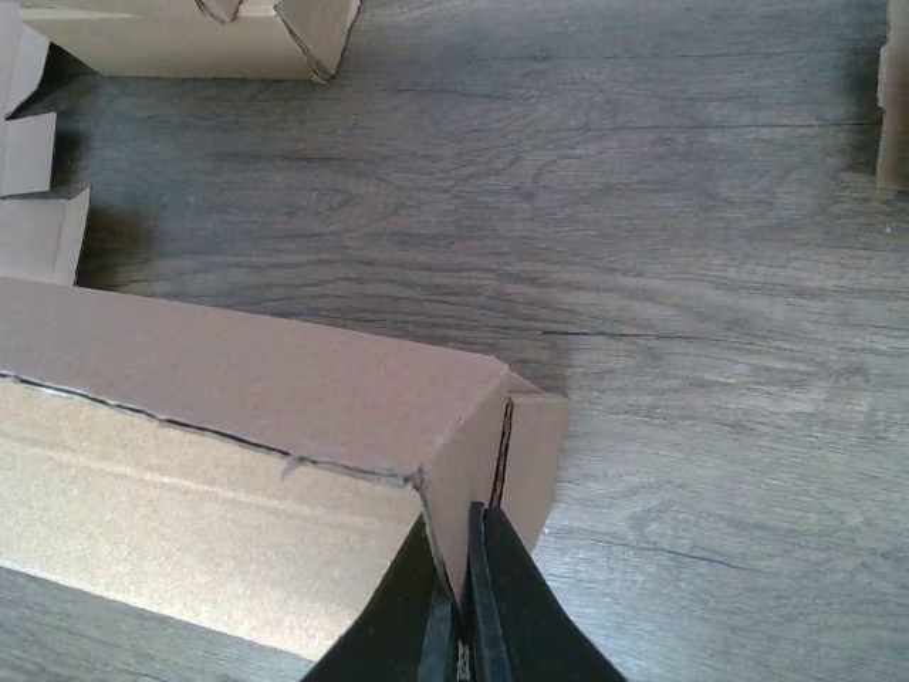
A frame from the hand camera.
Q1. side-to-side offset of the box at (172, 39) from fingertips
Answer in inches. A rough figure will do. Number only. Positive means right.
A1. -7

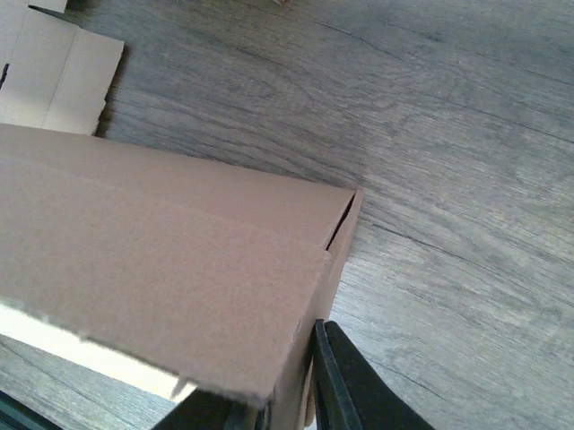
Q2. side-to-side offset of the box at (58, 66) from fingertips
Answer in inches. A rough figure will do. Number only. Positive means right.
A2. -9

